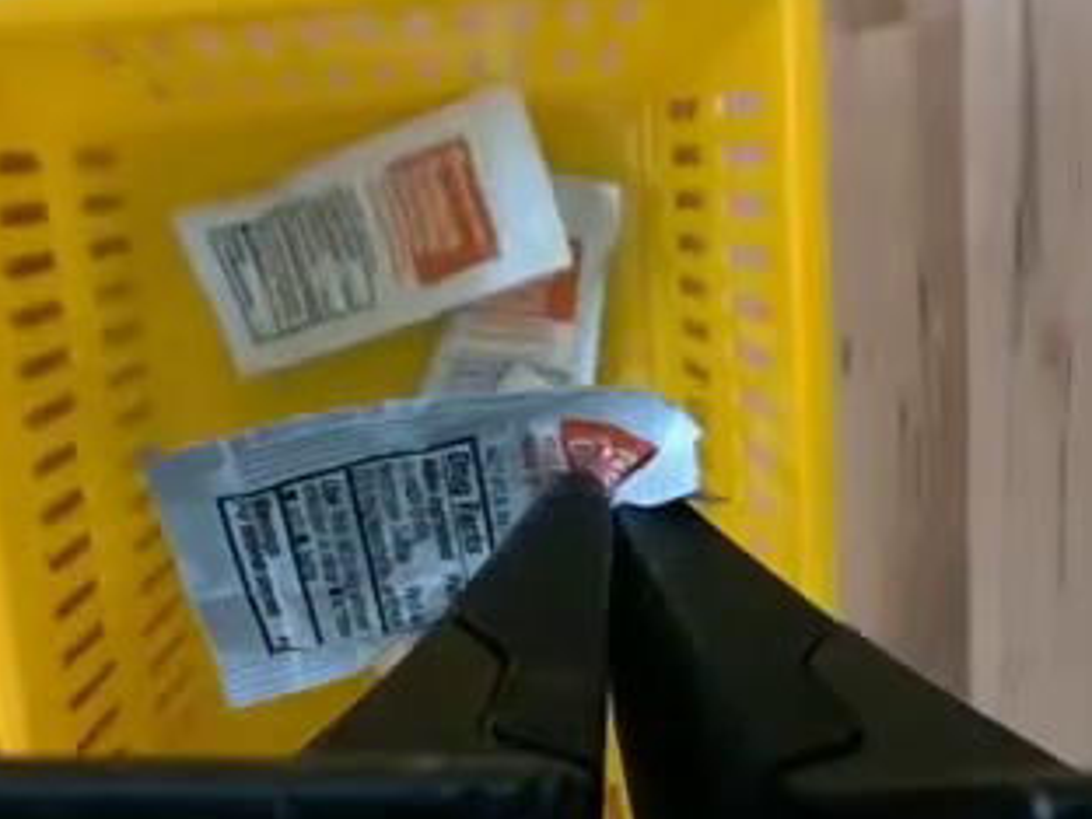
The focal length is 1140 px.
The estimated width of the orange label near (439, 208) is 1.6 cm.
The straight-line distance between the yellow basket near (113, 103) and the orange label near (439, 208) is 5.3 cm.
